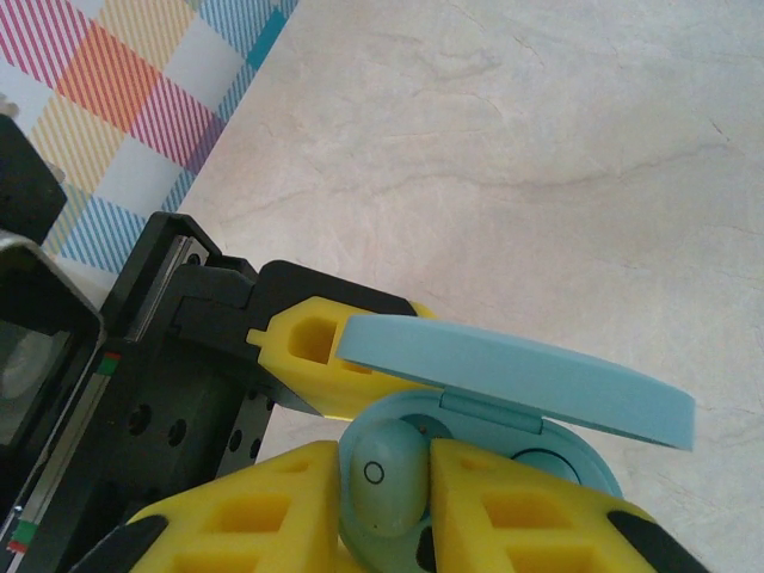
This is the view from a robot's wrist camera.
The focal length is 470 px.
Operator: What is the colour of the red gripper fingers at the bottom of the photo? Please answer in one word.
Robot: Yellow
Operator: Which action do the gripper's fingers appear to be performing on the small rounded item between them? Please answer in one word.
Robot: Grasping
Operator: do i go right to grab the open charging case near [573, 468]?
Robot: yes
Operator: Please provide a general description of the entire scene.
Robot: A gripper with yellow fingers and black mechanical parts is positioned around a small rounded item in a light blue case whose lid is raised. The case is on a pale, marbled surface. A colourful checked and striped pattern is visible in the upper left corner.
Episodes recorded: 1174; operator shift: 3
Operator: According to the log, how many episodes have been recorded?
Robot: 1174 episodes
